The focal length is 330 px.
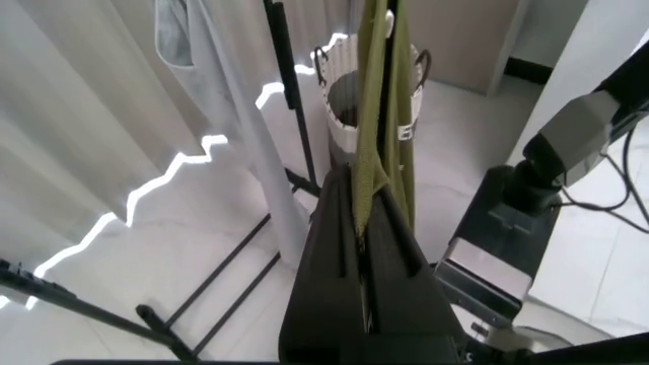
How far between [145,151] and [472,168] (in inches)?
52.39

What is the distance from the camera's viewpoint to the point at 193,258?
1.214 meters

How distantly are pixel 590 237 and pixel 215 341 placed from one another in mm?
1248

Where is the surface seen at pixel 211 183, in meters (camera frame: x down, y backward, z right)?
(-0.005, -1.412, -0.476)

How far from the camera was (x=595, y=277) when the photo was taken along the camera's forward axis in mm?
988

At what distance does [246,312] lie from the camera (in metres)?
1.075

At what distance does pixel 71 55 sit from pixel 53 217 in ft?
1.913

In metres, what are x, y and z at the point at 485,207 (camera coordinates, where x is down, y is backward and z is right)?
(0.045, -0.642, 0.319)

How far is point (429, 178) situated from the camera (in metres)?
1.312

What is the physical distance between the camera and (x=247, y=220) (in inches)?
50.56

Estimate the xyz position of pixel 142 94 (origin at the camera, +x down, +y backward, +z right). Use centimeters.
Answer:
(-33.6, -122.4, -67.4)

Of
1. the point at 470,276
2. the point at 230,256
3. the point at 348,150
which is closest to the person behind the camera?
the point at 470,276

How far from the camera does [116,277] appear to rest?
119.7 cm

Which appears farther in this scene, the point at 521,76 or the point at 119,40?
the point at 521,76

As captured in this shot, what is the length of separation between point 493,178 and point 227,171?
1082 millimetres

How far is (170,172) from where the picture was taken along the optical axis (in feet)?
4.760

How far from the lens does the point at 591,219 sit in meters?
1.087

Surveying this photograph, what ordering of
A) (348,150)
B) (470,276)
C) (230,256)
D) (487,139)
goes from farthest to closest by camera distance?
(487,139) → (230,256) → (348,150) → (470,276)

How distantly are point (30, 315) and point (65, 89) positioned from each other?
0.795 metres

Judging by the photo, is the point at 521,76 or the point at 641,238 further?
the point at 521,76

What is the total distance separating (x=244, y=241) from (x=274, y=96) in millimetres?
834

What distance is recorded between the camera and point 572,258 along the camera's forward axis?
3.366ft
